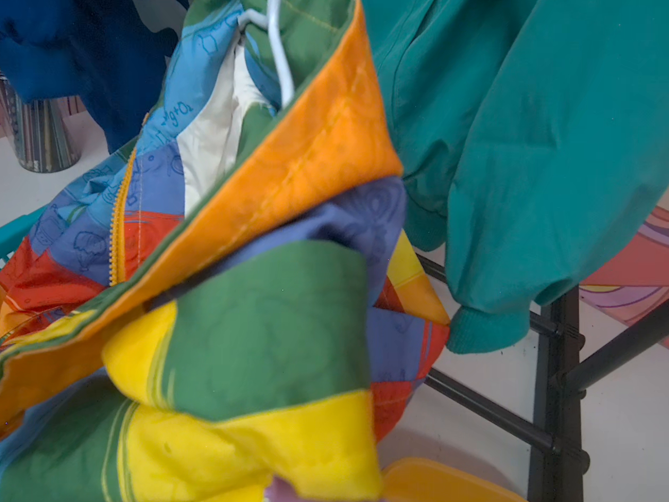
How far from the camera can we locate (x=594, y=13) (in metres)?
0.127

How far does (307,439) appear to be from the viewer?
63mm

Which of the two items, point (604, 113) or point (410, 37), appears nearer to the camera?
point (604, 113)

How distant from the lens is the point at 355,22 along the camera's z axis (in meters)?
0.082

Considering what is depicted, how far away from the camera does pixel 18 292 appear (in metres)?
0.254

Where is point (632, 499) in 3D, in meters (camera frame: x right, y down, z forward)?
(0.315, 0.247, 0.393)

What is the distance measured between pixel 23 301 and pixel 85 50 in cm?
21.5

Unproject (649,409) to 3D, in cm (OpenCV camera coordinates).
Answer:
(40.1, 19.0, 47.6)

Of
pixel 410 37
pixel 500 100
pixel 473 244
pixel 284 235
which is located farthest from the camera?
pixel 410 37

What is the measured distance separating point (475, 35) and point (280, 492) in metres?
0.218

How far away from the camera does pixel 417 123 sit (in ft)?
0.785

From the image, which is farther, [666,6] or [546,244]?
[546,244]

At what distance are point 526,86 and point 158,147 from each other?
20.0 centimetres

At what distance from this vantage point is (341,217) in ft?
0.271

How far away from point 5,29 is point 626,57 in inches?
15.54

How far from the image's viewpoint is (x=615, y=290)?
58.9 cm

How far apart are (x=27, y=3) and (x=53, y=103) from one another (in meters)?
0.292

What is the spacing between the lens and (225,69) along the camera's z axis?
0.188 m

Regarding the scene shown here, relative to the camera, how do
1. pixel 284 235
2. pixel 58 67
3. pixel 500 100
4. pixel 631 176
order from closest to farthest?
pixel 284 235
pixel 631 176
pixel 500 100
pixel 58 67

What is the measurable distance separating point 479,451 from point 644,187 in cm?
33.8

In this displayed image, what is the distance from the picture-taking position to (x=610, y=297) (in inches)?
23.52

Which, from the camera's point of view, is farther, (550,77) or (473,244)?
(473,244)

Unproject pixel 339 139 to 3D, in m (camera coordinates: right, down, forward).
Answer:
(0.001, -0.023, 0.082)
